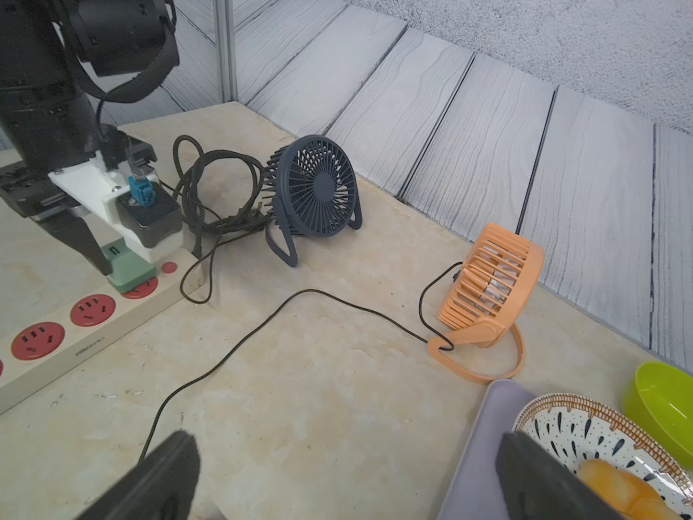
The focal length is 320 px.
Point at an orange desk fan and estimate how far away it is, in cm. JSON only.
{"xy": [489, 293], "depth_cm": 32.9}
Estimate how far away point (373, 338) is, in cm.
38.9
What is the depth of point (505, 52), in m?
0.440
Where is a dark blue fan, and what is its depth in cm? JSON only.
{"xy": [311, 181], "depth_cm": 41.6}
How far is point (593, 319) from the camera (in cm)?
51.0
